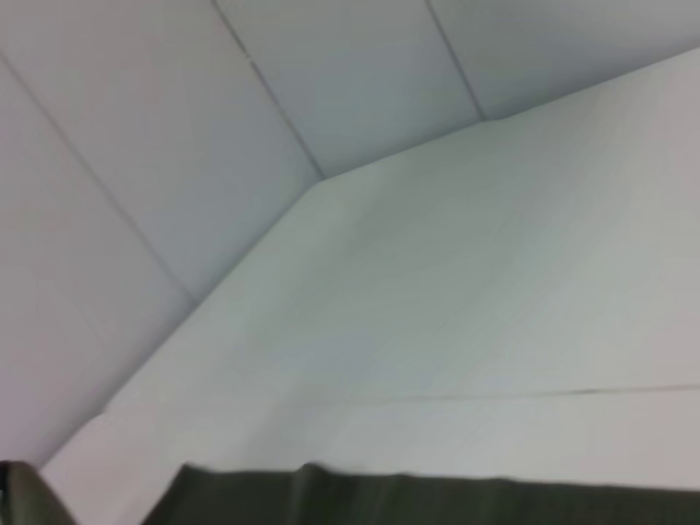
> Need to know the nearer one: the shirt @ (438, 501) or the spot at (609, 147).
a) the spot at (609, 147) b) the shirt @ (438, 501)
b
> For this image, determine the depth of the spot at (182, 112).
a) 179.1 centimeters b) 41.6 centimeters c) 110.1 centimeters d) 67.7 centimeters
c
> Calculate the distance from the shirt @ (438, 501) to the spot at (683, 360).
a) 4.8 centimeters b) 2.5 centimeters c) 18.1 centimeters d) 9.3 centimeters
c
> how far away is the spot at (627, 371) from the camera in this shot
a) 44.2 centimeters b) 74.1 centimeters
a
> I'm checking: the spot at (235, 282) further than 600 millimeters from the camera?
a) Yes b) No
a
